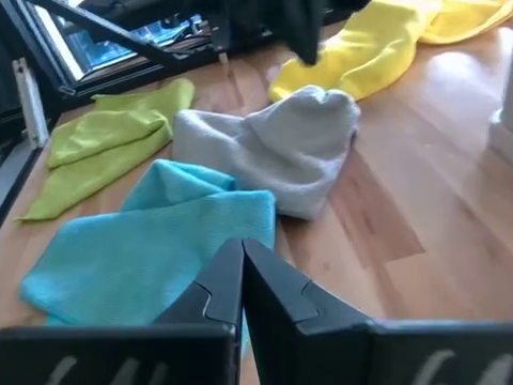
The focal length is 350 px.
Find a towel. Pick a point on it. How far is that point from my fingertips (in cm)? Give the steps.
Where the fingertips would meet: at (242, 252), depth ≈ 10.9 cm
Towel: at (123, 260), depth ≈ 29.1 cm
Forward = object depth − fingertip depth = 29.1 − 10.9 = 18.2 cm
Right of the fingertips ≈ -8.3 cm
Down from the fingertips ≈ 3.8 cm
Total distance = √(forward² + right² + down²) = √(18.2² + (-8.3)² + 3.8²) = 20.4 cm
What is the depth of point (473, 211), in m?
0.246
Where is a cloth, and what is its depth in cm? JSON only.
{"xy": [280, 148], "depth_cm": 31.9}
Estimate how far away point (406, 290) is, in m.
0.219
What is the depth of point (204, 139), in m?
0.363
